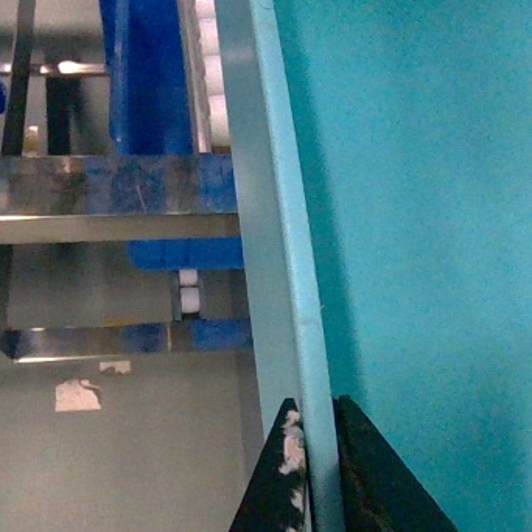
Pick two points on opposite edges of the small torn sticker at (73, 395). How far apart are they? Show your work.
True size ≈ 5.9 cm
Edge pixels: (56, 395), (98, 395)
Size in the image = 98 - 56 = 42 px
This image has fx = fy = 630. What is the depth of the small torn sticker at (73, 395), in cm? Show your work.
Depth = focal length × true size / size in the image = 630 × 5.9 / 42 = 88.5 cm
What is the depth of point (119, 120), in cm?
68.1
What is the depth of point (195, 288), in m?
0.76
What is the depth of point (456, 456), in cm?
18.9
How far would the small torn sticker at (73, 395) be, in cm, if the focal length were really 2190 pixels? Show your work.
Depth = focal length × true size / size in the image = 2190 × 5.9 / 42 = 307.6 cm
